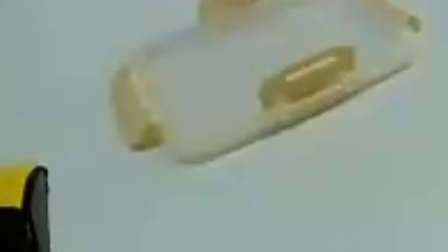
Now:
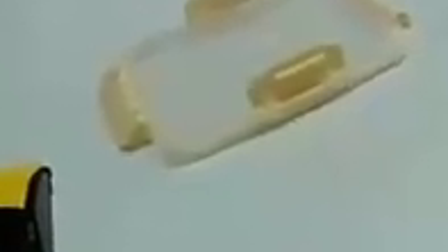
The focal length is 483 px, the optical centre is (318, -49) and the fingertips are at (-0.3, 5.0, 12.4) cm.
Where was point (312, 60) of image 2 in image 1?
[324, 62]
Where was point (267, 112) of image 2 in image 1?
[278, 113]
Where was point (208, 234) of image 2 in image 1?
[218, 235]
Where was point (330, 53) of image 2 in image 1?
[342, 55]
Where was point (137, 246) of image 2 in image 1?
[146, 245]
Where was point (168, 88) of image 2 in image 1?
[179, 87]
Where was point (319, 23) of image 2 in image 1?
[332, 25]
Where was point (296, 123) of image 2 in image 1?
[308, 125]
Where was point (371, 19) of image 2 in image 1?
[385, 21]
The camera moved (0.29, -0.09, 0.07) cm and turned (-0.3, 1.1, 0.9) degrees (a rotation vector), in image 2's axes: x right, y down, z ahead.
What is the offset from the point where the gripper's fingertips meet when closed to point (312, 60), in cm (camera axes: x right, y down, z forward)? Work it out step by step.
Same point in image 1: (324, 62)
Lens distortion: small
Corrected for the turn = (324, 62) rotated by (0.3, -1.1, -0.9) degrees = (316, 59)
Shift in x = 316 - 312 = 4 px, too small to triangulate
Estimated depth ≈ 26.0 cm
Right of the camera = (x - centre x) × depth / focal length = (312 - 318) × 26.0 / 483 = -0.3 cm
Down from the camera = (y - centre y) × depth / focal length = (60 - (-49)) × 26.0 / 483 = 5.9 cm
Offset = (right, down, depth) - fingertips = (-0.3, 5.9, 26.0) - (-0.3, 5.0, 12.4) = (0.0, 0.9, 13.6) cm
Between the fingers? no
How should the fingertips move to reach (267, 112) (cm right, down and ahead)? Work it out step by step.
Same point in image 1: (278, 113)
Lens distortion: small
Corrected for the turn = (278, 113) rotated by (0.3, -1.1, -0.9) degrees = (271, 111)
Shift in x = 271 - 267 = 4 px, too small to triangulate
Estimated depth ≈ 25.3 cm
Right of the camera ≈ -2.8 cm
Down from the camera ≈ 8.8 cm
Offset = (right, down, depth) - fingertips = (-2.8, 8.8, 25.3) - (-0.3, 5.0, 12.4) = (-2.5, 3.8, 12.9) cm
Between the fingers? no
